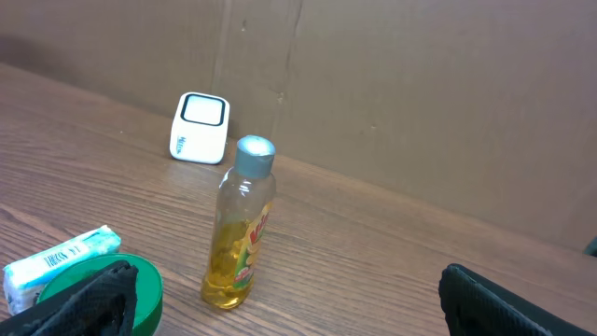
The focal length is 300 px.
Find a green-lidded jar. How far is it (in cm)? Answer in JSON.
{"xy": [150, 285], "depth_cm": 19.4}
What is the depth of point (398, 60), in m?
0.539
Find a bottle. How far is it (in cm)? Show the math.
Pixel: (247, 186)
Endpoints: (216, 216), (263, 227)
Apparent size = √((263 − 216)² + (227 − 216)²) = 48 px
Physical size ≈ 4.0 cm
Distance = focal length × physical size / apparent size = 300 × 4.0 / 48 = 25.0 cm
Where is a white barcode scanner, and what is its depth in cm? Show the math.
Pixel: (200, 124)
Endpoints: (173, 124), (226, 131)
Apparent size = √((226 − 173)² + (131 − 124)²) = 53 px
Physical size ≈ 8.7 cm
Distance = focal length × physical size / apparent size = 300 × 8.7 / 53 = 49.2 cm
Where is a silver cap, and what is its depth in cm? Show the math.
Pixel: (256, 149)
Endpoints: (252, 178), (257, 136)
Apparent size = √((257 − 252)² + (178 − 136)²) = 42 px
Physical size ≈ 3.4 cm
Distance = focal length × physical size / apparent size = 300 × 3.4 / 42 = 24.3 cm
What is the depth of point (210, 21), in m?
0.587
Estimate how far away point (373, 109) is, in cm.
58.0
